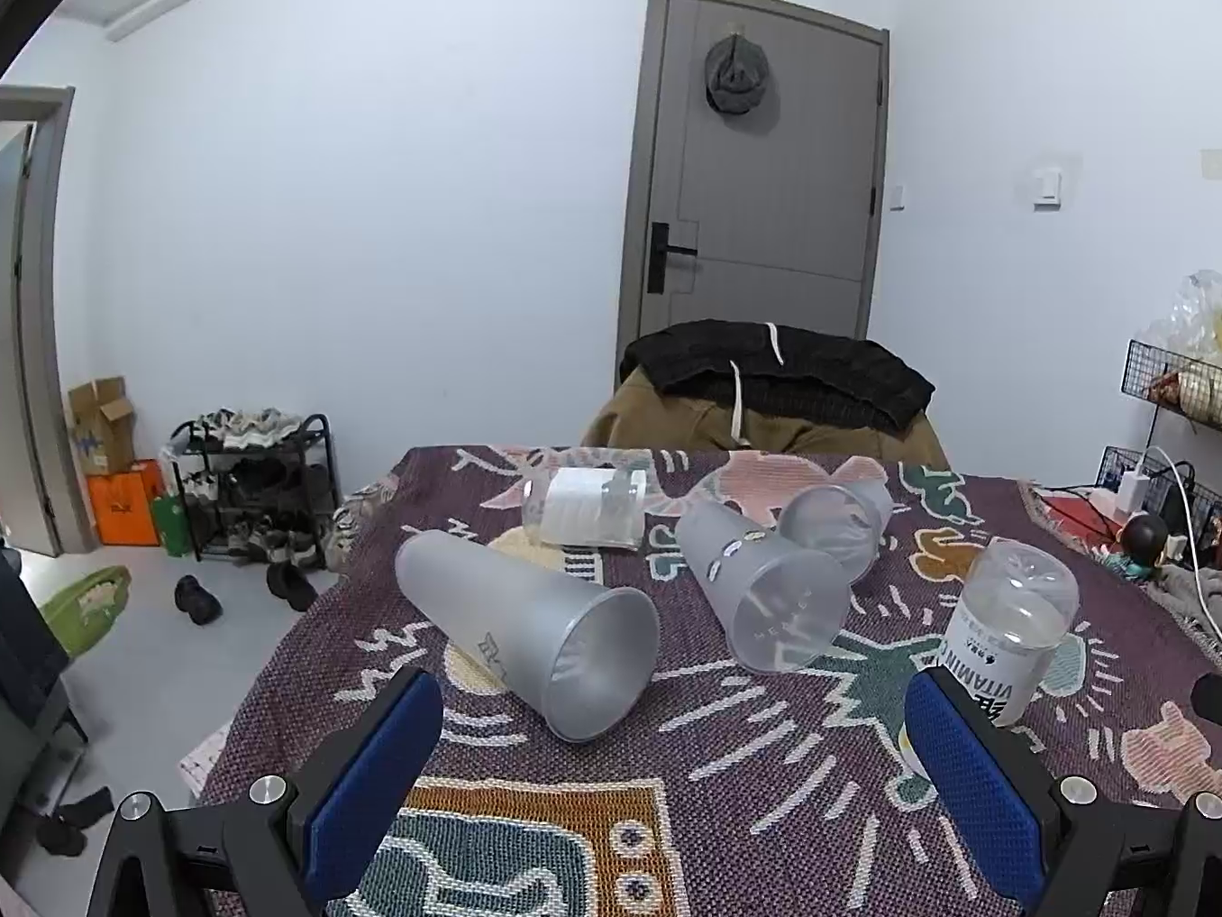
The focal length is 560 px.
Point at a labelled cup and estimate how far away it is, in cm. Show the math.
Location: (843, 521)
Opposite edges: (806, 489), (879, 540)
Size in the image = sqrt((879 - 806)**2 + (540 - 489)**2) = 89 px
Physical size ~ 7.1 cm
Distance from the camera = focal length * physical size / size in the image = 560 * 7.1 / 89 = 44.7 cm
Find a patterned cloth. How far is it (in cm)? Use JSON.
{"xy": [733, 872], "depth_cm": 20.7}
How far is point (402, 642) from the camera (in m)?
0.326
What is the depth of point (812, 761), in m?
0.271
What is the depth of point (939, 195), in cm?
131.6
